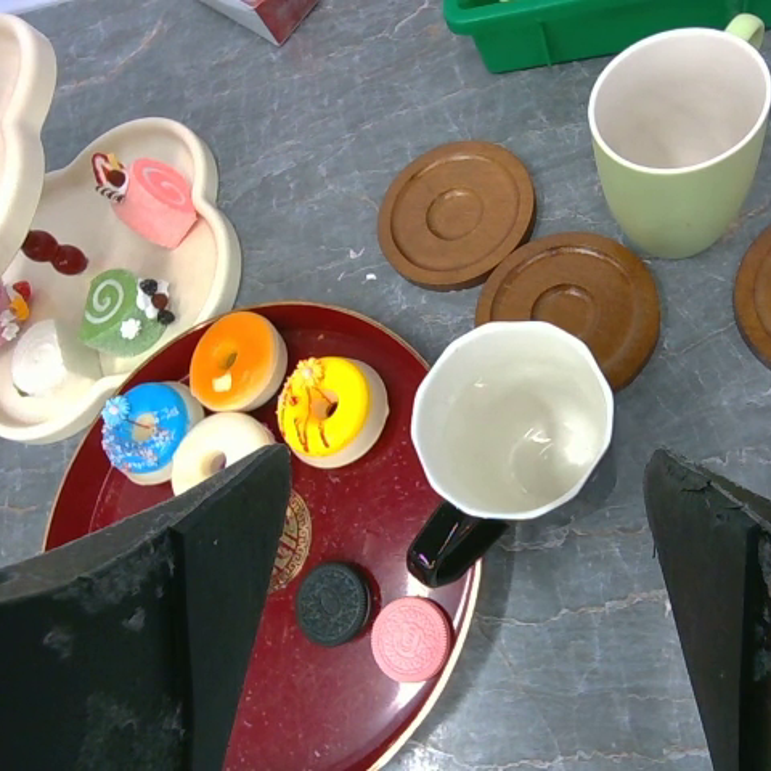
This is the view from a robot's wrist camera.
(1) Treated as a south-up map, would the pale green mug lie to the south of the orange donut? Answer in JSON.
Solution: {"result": "yes"}
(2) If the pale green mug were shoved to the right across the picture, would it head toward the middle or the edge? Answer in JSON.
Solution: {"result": "the edge"}
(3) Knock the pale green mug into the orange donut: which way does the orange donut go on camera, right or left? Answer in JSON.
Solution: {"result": "left"}
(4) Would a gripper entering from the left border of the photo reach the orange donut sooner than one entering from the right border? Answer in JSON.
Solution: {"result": "yes"}
